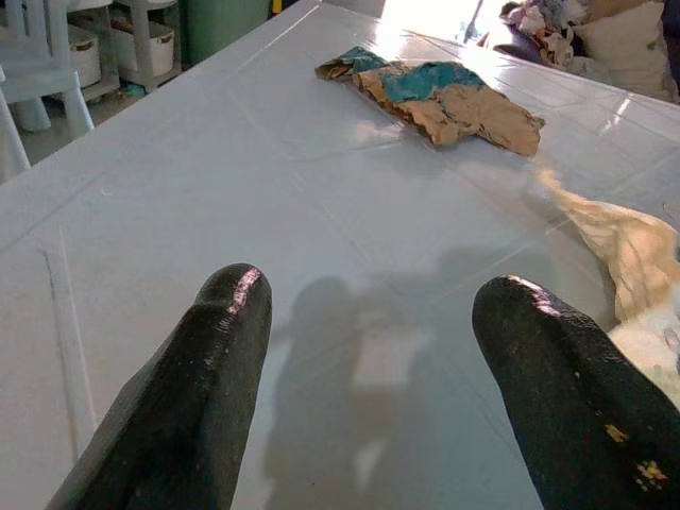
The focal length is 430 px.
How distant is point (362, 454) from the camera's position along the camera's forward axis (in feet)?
0.445

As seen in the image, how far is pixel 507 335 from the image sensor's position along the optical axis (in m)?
0.090

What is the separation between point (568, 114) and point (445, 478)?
1.594 feet

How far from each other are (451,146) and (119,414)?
316mm

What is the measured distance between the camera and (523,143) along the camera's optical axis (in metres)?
0.333

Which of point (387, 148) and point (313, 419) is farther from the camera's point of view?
point (387, 148)

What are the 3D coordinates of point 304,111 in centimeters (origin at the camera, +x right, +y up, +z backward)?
(-2.8, 10.7, -32.1)

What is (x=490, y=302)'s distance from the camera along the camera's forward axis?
3.90 inches

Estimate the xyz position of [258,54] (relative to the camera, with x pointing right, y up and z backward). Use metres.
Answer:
(-0.076, 0.184, -0.396)

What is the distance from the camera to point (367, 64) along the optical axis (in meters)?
0.365

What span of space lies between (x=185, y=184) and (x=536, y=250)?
194 millimetres

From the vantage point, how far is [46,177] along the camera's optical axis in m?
0.198

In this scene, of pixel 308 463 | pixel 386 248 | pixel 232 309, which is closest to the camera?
pixel 232 309

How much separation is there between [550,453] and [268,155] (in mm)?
224

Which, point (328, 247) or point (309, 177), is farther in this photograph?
point (309, 177)

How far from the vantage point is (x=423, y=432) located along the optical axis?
0.145m

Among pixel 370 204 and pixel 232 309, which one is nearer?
pixel 232 309

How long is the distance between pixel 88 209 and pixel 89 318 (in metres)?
0.061

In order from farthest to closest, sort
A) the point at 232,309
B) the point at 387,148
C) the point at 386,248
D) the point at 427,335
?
the point at 387,148 > the point at 386,248 > the point at 427,335 > the point at 232,309

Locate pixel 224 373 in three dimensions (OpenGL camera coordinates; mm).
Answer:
(-18, -18, -67)

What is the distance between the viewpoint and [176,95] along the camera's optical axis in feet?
0.956

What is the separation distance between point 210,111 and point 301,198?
0.107 meters

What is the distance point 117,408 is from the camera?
65 millimetres
